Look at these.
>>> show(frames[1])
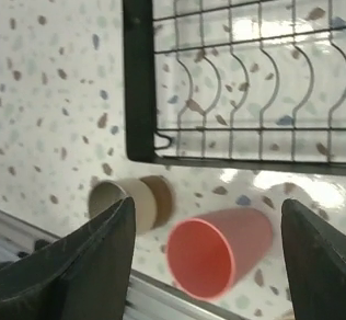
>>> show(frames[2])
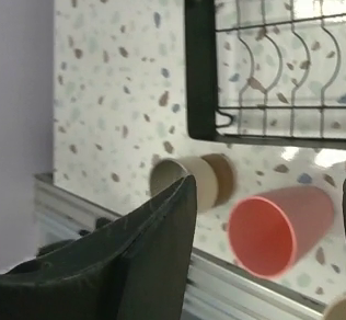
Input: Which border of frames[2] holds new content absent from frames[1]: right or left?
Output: left
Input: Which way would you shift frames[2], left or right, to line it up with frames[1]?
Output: left
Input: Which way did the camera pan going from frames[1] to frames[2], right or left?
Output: left
